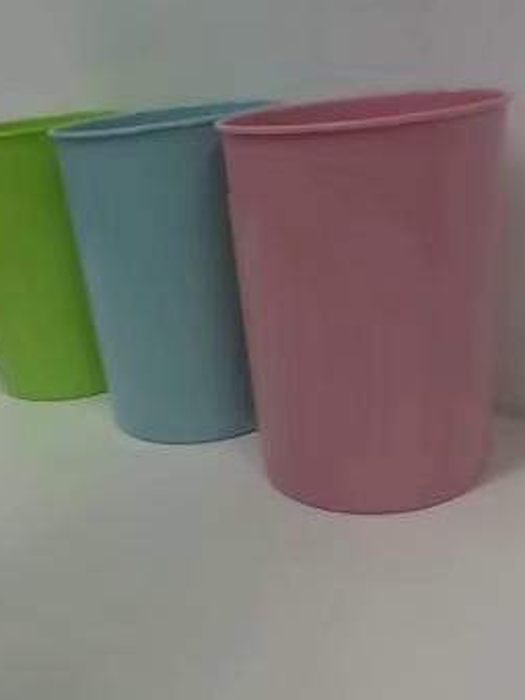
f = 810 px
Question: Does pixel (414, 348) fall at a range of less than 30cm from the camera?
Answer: No

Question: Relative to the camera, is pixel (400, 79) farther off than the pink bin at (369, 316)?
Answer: Yes

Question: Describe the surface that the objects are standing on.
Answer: A smooth, plain whitish surface

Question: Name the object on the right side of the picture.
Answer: A pink plastic bin

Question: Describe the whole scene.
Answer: Three plain, open-topped bins stand in a slanting row on a smooth whitish surface against a pale wall. From left to right they are green, light blue and pink, with the green one cut off by the left edge of the picture. The pink one is nearest the camera.

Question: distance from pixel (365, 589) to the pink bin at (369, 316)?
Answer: That's roughly 14.5cm.

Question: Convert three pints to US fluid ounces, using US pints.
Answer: 48 US fluid ounces

